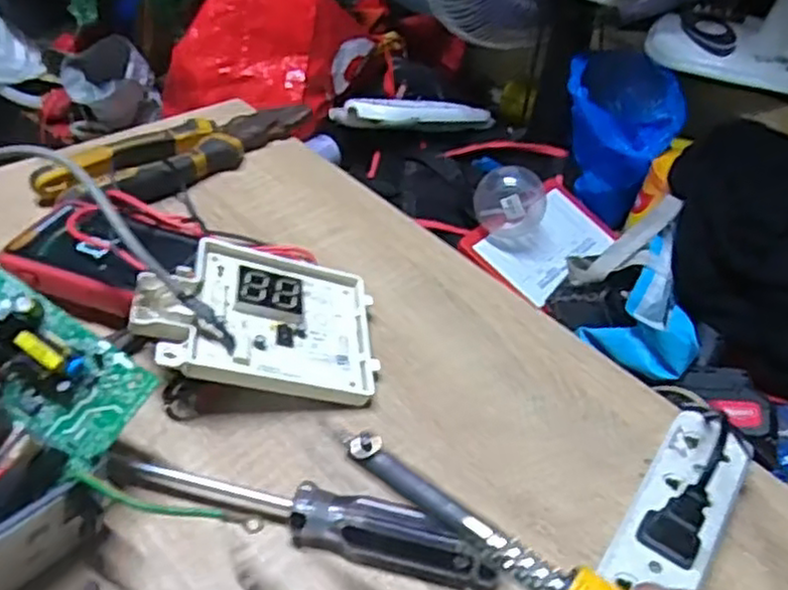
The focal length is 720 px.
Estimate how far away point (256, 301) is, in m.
0.414
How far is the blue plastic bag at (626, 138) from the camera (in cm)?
109.7
